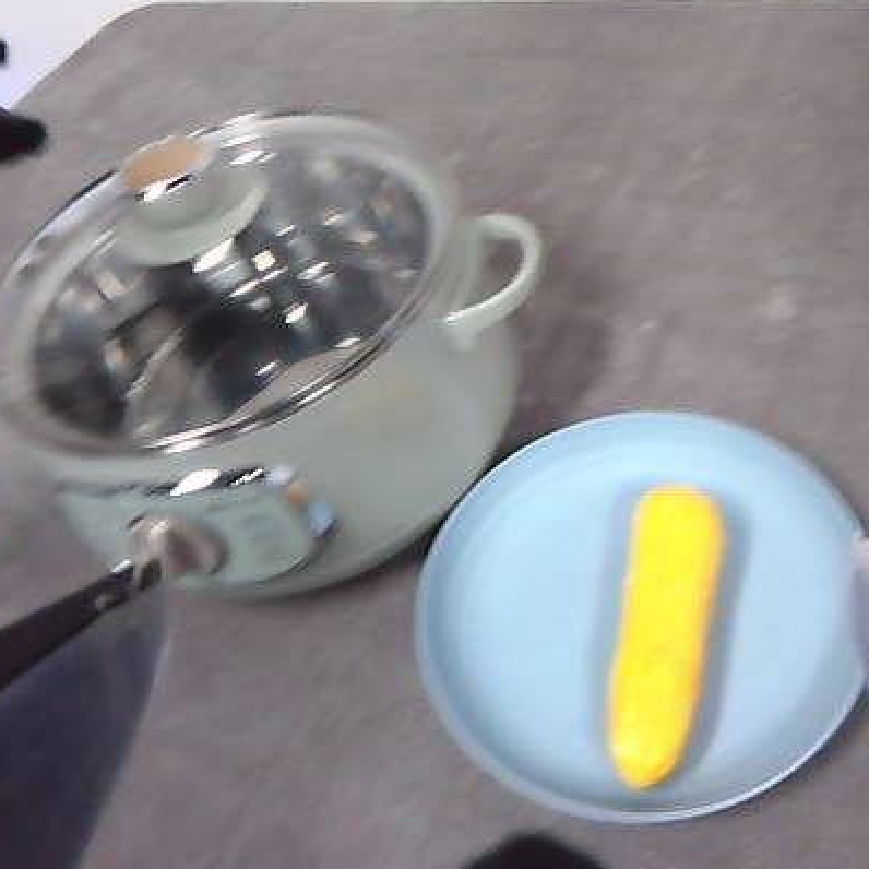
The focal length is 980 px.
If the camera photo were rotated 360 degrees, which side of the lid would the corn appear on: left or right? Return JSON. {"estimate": "right"}
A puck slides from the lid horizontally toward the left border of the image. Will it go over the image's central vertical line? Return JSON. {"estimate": "no"}
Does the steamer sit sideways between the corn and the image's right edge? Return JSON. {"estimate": "no"}
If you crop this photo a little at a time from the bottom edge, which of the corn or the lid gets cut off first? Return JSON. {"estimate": "the corn"}
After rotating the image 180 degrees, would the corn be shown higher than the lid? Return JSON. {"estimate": "yes"}
